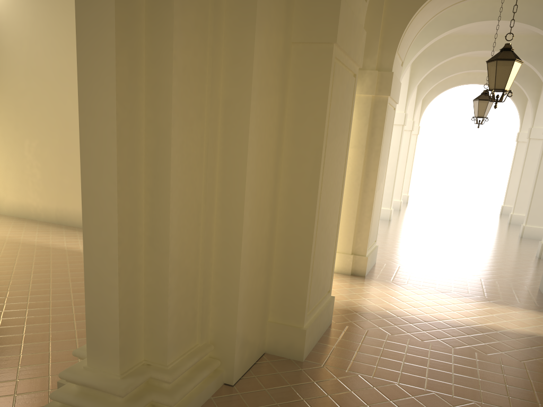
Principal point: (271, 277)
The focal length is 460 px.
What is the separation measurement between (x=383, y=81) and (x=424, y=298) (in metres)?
4.16

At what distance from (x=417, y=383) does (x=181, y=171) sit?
3556mm

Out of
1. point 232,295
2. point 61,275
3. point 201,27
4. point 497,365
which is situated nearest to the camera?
point 201,27

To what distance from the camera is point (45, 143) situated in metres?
12.0

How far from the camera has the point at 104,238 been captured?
12.3ft

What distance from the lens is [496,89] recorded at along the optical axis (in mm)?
6762

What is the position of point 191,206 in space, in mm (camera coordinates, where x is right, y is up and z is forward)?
(-725, 642, 4191)

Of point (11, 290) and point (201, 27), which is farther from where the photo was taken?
point (11, 290)

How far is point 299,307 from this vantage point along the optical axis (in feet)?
18.4

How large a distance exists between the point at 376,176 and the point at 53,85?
27.1ft

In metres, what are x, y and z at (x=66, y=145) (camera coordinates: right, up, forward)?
(-5.21, 3.35, 11.77)

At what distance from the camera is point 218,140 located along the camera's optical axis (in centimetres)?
437

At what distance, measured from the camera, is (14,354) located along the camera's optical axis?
17.4 feet

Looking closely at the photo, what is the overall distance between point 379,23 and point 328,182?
15.7 feet

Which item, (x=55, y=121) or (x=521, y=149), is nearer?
(x=55, y=121)

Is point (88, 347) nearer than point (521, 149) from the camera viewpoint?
Yes

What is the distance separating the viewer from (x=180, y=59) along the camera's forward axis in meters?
3.64

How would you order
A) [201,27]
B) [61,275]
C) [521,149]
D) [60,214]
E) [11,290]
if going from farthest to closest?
[521,149]
[60,214]
[61,275]
[11,290]
[201,27]

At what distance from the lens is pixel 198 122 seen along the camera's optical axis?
4051mm

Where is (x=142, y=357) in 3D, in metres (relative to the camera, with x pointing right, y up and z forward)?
(-1.20, -0.75, 4.33)

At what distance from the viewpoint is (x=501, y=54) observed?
6.62 metres

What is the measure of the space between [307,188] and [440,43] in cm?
1422

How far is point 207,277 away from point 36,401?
200cm
